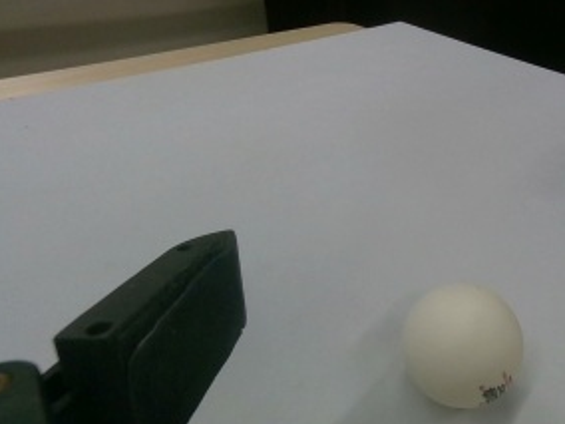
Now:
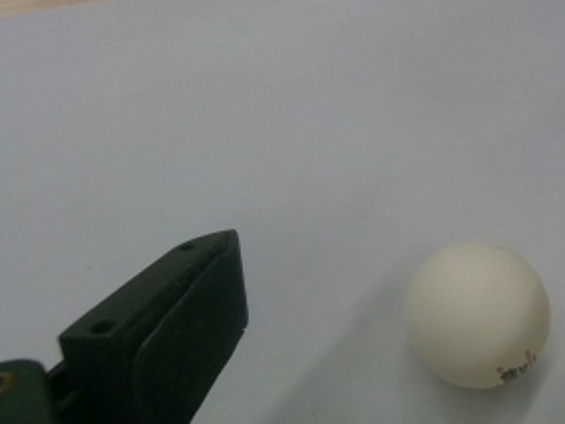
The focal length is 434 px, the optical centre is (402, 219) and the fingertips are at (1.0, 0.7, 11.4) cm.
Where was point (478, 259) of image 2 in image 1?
[462, 296]
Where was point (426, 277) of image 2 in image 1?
[418, 314]
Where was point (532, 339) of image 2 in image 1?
[508, 362]
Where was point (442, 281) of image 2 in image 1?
[432, 315]
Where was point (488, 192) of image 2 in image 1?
[472, 243]
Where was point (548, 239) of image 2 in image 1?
[525, 284]
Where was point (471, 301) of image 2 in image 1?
[457, 329]
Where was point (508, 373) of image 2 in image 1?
[488, 391]
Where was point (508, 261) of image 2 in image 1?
[488, 298]
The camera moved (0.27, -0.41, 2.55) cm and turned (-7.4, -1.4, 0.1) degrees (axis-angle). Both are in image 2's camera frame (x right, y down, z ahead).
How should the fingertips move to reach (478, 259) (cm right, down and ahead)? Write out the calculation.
Match in image 1: (462, 296)
Lens distortion: small
Without the rotation = (462, 296) rotated by (7.4, 1.4, -0.1) degrees = (472, 239)
Disparity in y = 239 − 259 = -20 px
Pixels from centre = 239 − 219 = 20 px
Depth = (focal length × move down − pixels from centre × move ahead) / disparity = (434 × (-0.41) − 20 × 2.55) / (-20) = (-177.94 − 51) / (-20) = -228.94 / (-20) = 11.4 cm
Right of the camera = (x − centre x) × depth / focal length = (478 − 402) × 11.4 / 434 = 2.0 cm
Down from the camera = (y − centre y) × depth / focal length = (259 − 219) × 11.4 / 434 = 1.1 cm
Offset = (right, down, depth) − fingertips = (2.0, 1.1, 11.4) − (1.0, 0.7, 11.4) = (1.0, 0.4, 0.0) cm
Between the fingers? yes
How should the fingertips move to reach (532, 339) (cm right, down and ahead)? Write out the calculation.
Match in image 1: (508, 362)
Lens distortion: small
Without the rotation = (508, 362) rotated by (7.4, 1.4, -0.1) degrees = (516, 303)
Disparity in y = 303 − 339 = -36 px
Pixels from centre = 303 − 219 = 84 px
Depth = (focal length × move down − pixels from centre × move ahead) / disparity = (434 × (-0.41) − 84 × 2.55) / (-36) = (-177.94 − 214.2) / (-36) = -392.14 / (-36) = 10.9 cm
Right of the camera = (x − centre x) × depth / focal length = (532 − 402) × 10.9 / 434 = 3.3 cm
Down from the camera = (y − centre y) × depth / focal length = (339 − 219) × 10.9 / 434 = 3.0 cm
Offset = (right, down, depth) − fingertips = (3.3, 3.0, 10.9) − (1.0, 0.7, 11.4) = (2.3, 2.3, -0.5) cm
Between the fingers? no
